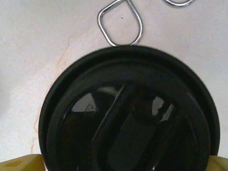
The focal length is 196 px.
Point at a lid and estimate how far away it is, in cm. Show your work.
Position in the image: (130, 130)
Endpoints: (38, 130), (219, 130)
Apparent size = 219 - 38 = 181 px
True size ~ 8.5 cm
Distance = focal length * true size / apparent size = 196 * 8.5 / 181 = 9.2 cm
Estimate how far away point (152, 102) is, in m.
0.080
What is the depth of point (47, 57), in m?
0.201
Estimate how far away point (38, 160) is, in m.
0.089
